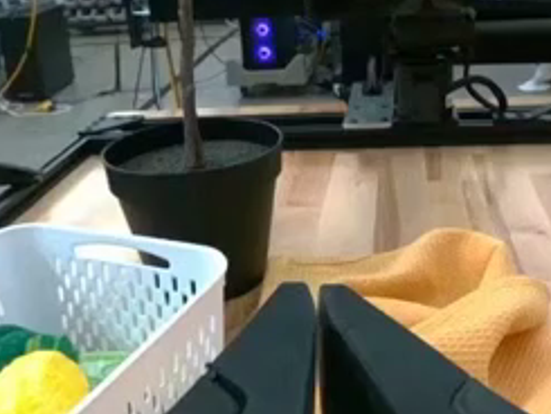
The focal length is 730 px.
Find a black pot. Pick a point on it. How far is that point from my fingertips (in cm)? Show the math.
Where the fingertips would meet: pixel (314, 313), depth ≈ 11.0 cm
Black pot: pixel (203, 205), depth ≈ 47.5 cm
Ahead = object depth − fingertip depth = 47.5 − 11.0 = 36.5 cm
Right of the fingertips ≈ -3.8 cm
Down from the fingertips ≈ -0.6 cm
Total distance = √(ahead² + right² + down²) = √(36.5² + (-3.8)² + (-0.6)²) = 36.7 cm
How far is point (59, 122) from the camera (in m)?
3.833
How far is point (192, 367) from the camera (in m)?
0.331
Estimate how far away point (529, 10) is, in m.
1.064
